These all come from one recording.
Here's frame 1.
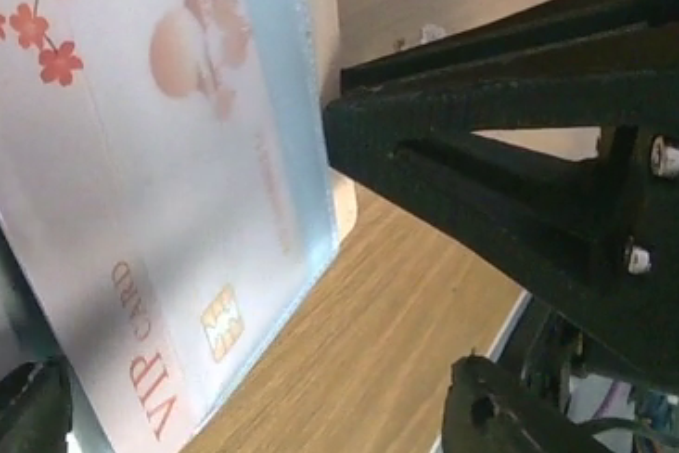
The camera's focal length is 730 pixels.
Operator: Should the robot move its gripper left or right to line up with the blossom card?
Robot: left
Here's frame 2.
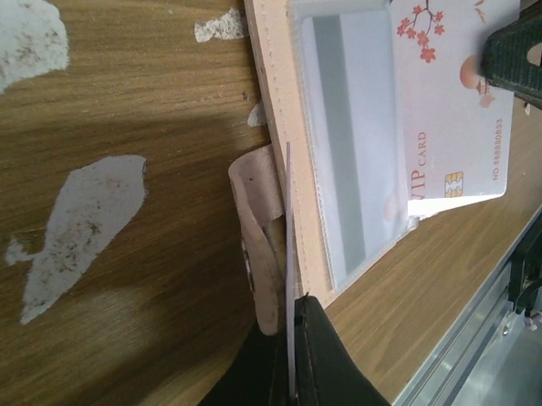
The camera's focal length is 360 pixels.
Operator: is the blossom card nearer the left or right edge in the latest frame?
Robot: right
